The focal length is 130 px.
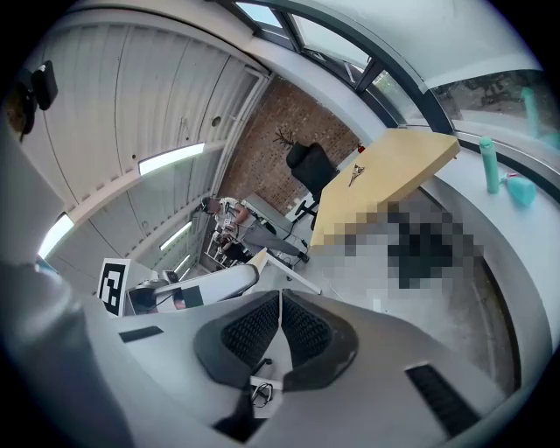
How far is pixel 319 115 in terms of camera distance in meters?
2.143

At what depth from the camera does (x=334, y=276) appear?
126.9 cm

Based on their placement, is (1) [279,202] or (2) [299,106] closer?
(2) [299,106]

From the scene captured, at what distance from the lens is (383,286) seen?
769 mm

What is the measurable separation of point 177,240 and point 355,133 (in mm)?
5705

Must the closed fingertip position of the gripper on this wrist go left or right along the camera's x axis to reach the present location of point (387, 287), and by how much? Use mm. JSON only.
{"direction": "right", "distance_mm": 757}

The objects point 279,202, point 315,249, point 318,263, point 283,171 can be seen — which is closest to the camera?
point 315,249

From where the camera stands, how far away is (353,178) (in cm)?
60.1

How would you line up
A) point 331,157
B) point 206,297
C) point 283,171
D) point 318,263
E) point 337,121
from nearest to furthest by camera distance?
point 206,297 < point 318,263 < point 337,121 < point 331,157 < point 283,171

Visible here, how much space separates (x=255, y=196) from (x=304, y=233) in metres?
1.735

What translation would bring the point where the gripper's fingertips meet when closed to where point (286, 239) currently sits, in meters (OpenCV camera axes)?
(0.150, 0.370, 3.410)

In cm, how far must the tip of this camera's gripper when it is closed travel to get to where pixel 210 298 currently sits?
5.9

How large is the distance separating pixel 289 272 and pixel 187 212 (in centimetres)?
370.4

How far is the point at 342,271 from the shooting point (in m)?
1.214

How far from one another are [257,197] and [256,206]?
0.399 metres

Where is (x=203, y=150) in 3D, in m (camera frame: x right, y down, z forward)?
(-1.627, -1.521, 2.349)

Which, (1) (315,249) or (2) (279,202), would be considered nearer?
(1) (315,249)

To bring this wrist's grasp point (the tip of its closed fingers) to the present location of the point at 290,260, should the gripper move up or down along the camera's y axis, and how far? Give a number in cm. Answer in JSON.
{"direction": "down", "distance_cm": 63.8}

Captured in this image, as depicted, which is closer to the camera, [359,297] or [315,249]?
[315,249]

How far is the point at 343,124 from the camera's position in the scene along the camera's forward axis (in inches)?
83.52

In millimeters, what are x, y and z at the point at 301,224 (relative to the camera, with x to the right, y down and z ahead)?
(515, 25, 3346)

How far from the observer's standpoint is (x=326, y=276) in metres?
1.356

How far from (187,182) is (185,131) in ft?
4.692

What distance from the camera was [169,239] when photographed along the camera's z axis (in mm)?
3047

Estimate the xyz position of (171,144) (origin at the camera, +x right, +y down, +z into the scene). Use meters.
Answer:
(-1.851, -1.335, 1.676)

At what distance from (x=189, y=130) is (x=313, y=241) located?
277.4cm

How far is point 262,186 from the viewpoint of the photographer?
11.601ft
